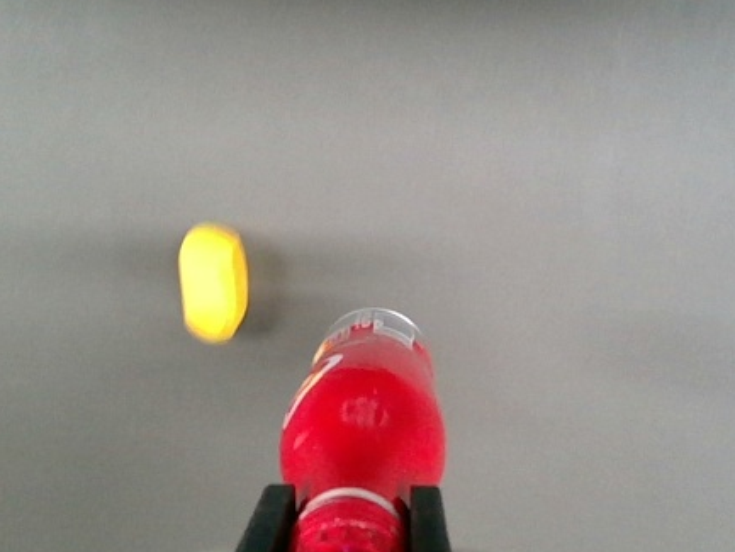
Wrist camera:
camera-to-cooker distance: Not in frame
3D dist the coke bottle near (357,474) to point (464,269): 35.1 cm
